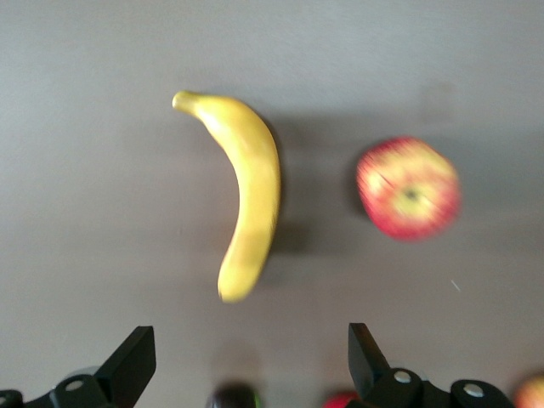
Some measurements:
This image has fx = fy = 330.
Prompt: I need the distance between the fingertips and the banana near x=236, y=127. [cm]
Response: Close to 15.0 cm.

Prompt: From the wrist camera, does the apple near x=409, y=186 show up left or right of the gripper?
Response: Right!

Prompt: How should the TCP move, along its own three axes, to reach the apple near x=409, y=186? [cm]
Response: The gripper should go 10.1 cm to the right, 7.1 cm up and 6.4 cm forward.

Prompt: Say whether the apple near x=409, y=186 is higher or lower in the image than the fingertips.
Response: In the image, the apple near x=409, y=186 appears higher than the fingertips.

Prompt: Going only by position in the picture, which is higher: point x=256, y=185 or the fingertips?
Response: In the picture, point x=256, y=185 appears higher than the fingertips.

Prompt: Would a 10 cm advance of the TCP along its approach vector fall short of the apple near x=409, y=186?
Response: No.

